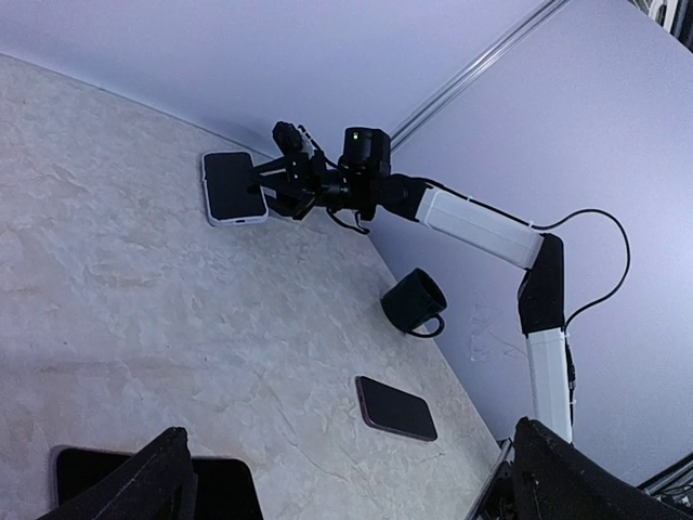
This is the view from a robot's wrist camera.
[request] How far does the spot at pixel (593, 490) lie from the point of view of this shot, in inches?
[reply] 2.2 inches
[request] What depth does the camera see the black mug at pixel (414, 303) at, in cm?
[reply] 63.9 centimetres
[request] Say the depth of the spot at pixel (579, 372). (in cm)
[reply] 66.3 centimetres
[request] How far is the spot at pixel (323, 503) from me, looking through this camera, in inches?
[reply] 11.5 inches
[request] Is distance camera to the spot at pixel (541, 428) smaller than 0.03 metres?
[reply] no
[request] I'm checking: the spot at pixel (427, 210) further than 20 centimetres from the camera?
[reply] yes
